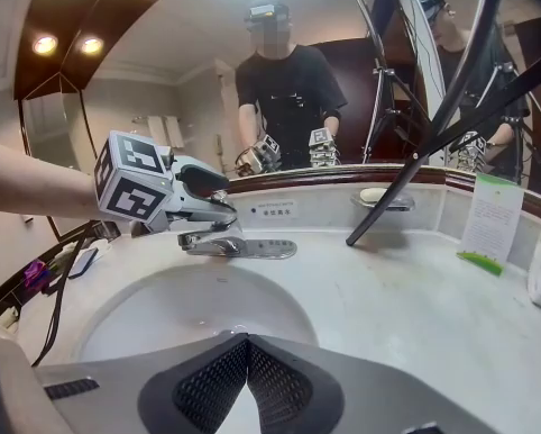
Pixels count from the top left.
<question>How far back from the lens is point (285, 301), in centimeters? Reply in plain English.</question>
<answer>It's roughly 21.5 cm from the lens.</answer>
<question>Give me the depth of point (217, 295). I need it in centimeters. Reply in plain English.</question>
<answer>Roughly 25.2 cm from the viewpoint.</answer>
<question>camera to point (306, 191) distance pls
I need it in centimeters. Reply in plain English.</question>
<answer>Looks like 36.1 cm.</answer>
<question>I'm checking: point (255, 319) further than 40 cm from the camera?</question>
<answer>No.</answer>
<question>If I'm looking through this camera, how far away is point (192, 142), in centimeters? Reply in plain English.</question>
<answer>About 188.5 cm.</answer>
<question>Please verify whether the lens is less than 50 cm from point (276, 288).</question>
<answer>Yes.</answer>
